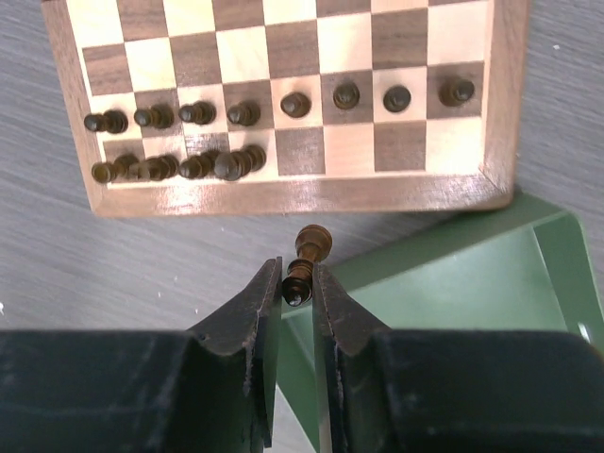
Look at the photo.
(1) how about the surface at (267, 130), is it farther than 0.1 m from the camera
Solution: yes
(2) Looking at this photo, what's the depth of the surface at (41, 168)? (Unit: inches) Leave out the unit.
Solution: 11.6
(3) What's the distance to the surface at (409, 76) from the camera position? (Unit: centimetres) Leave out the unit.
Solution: 21.0
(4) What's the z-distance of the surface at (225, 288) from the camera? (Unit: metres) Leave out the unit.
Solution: 0.298
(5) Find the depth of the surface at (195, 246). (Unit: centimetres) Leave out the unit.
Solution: 29.2
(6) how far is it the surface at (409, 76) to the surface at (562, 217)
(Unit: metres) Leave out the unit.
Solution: 0.114
